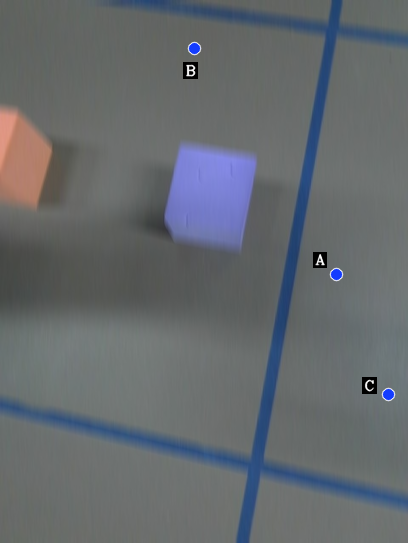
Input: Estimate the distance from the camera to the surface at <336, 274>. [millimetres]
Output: 340 millimetres.
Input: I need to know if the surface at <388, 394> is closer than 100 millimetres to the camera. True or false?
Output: False.
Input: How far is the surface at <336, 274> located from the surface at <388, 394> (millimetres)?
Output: 107 millimetres.
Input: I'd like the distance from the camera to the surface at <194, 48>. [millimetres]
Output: 381 millimetres.
